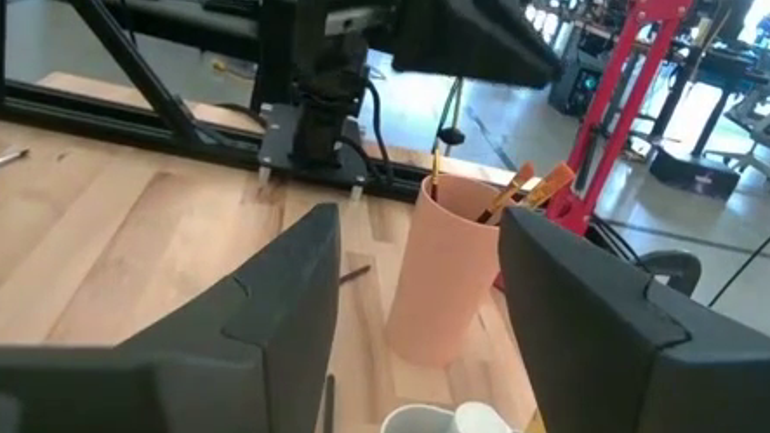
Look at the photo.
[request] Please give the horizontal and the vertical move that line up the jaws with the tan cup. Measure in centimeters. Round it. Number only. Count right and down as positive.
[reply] 4, 15
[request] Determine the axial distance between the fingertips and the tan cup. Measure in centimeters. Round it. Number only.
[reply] 24
